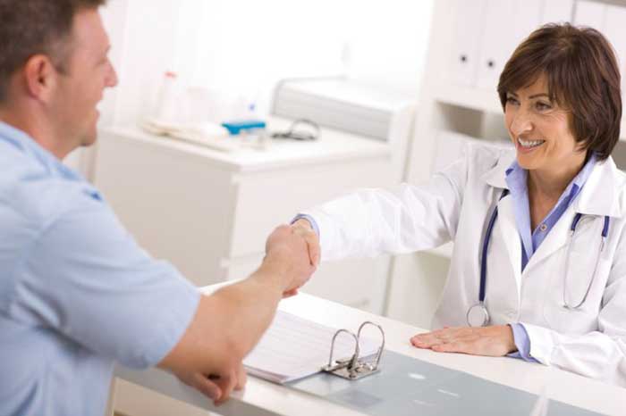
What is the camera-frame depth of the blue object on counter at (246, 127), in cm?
339.5
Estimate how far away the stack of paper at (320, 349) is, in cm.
168.8
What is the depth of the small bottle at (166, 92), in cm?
335.7
